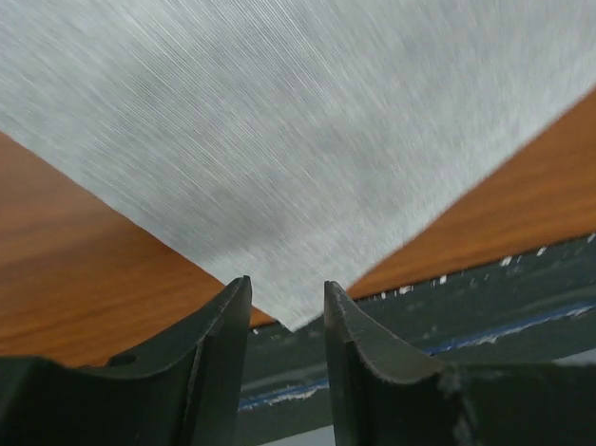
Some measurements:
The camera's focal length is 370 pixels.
**So how far away from us is the surface at column 298, row 357 in this picture?**
about 23.6 cm

**What's the z-distance of the surface at column 504, row 273 from the camera?**
about 23.0 cm

**Find the real distance, not the image one, between the surface at column 27, row 83 and the surface at column 504, row 273.**
about 26.4 cm

**What depth does the camera see the surface at column 539, row 129 at?**
about 18.6 cm

**Find the depth of the surface at column 384, row 190.**
about 18.9 cm

**If you measured from the camera, would the surface at column 567, row 292 or the surface at column 27, row 83 be closer?**
the surface at column 27, row 83

**Does the surface at column 492, row 196 lie beyond 50 cm of the camera? True or false?**
false

**Taking depth into account, what's the distance between the surface at column 539, row 129 and the surface at column 567, row 292?**
about 12.9 cm

